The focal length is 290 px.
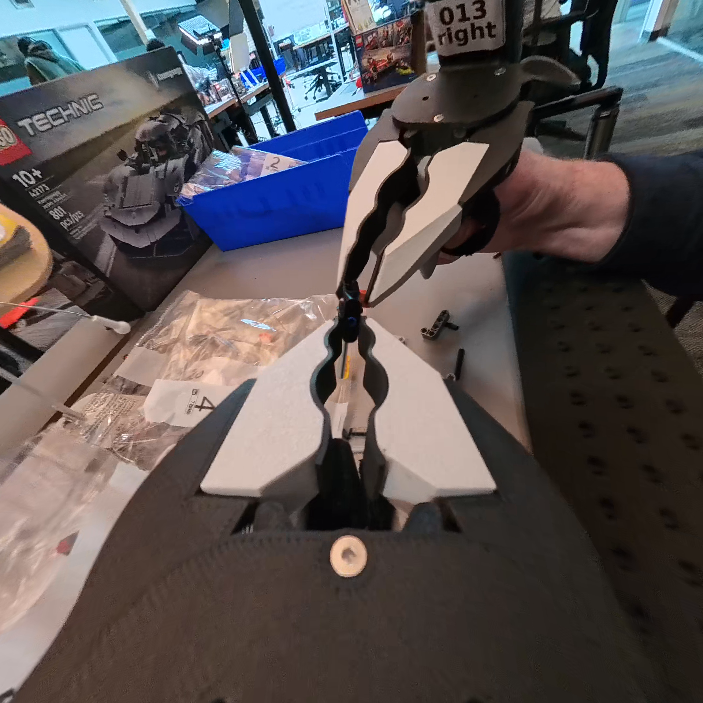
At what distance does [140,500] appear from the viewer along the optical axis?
0.061m

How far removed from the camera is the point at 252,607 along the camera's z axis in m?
0.043

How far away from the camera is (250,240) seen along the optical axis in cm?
51.7

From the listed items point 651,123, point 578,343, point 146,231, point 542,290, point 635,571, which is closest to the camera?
point 635,571

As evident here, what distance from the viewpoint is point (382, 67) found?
1.277 metres

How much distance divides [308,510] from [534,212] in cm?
25.8

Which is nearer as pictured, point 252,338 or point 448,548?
point 448,548

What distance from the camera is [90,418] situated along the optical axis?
293 millimetres

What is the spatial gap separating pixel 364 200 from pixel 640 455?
8.19 inches

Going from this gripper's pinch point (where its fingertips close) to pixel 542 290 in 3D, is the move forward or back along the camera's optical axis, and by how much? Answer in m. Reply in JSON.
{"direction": "forward", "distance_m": 0.102}

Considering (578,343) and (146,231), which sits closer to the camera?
(578,343)

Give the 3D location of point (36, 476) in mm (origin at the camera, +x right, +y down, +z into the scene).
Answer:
(-279, 111, 261)

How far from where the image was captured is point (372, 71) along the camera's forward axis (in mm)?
1301

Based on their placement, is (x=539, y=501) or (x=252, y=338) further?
(x=252, y=338)

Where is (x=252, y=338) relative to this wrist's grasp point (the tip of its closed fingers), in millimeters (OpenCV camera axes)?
(-105, 2, 161)

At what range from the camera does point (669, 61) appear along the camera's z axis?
231.3 centimetres

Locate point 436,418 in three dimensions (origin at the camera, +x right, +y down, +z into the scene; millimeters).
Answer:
(23, 18, 80)

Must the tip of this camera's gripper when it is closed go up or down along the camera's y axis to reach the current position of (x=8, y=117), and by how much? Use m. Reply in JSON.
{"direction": "up", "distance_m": 0.238}

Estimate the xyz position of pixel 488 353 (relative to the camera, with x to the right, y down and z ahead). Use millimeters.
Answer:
(118, 2, 254)

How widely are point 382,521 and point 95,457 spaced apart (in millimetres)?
272

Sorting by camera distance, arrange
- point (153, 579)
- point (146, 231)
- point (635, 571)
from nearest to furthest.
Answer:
1. point (153, 579)
2. point (635, 571)
3. point (146, 231)

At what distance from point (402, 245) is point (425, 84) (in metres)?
0.120

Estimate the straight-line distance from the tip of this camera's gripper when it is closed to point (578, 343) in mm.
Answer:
176

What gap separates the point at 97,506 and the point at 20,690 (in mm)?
125

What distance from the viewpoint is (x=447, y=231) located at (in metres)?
0.149

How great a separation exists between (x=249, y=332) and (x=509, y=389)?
250 mm

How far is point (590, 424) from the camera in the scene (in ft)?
0.584
